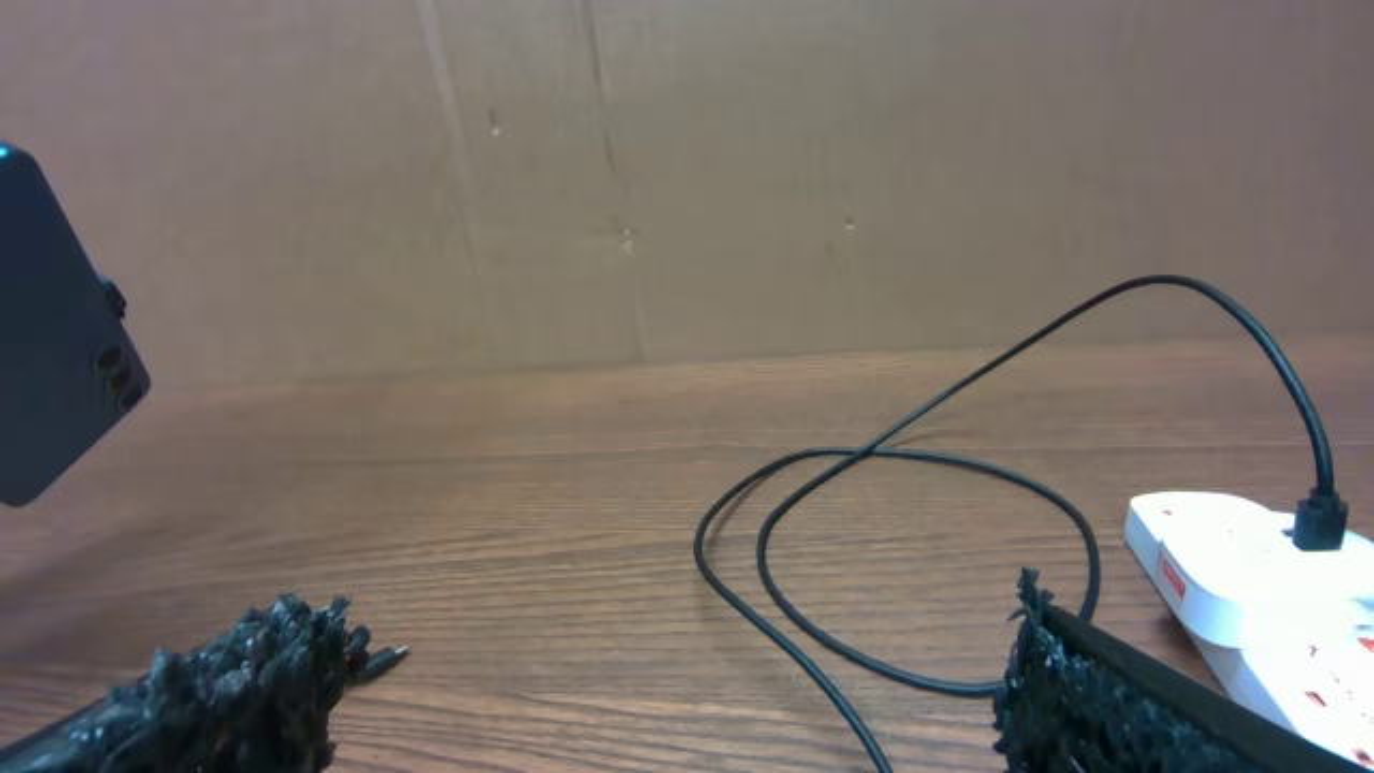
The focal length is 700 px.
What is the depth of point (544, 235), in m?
0.629
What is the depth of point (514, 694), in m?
0.325
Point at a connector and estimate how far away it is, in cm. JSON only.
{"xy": [1319, 522], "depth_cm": 25.9}
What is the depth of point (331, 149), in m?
0.630
